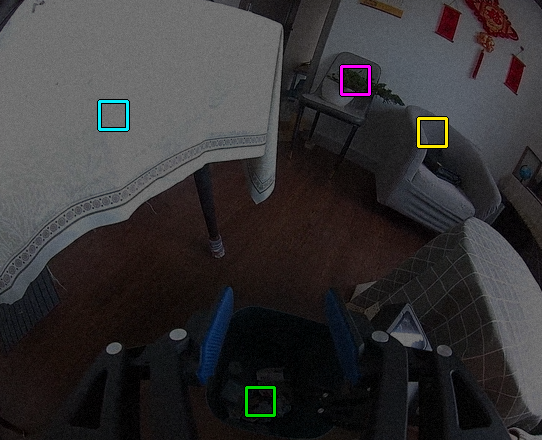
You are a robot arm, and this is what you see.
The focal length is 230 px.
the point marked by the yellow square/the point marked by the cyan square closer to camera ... The point marked by the cyan square
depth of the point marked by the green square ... 45.2 cm
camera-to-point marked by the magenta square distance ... 106.7 cm
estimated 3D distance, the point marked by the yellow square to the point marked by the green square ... 172.5 cm
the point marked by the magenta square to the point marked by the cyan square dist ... 128.7 cm
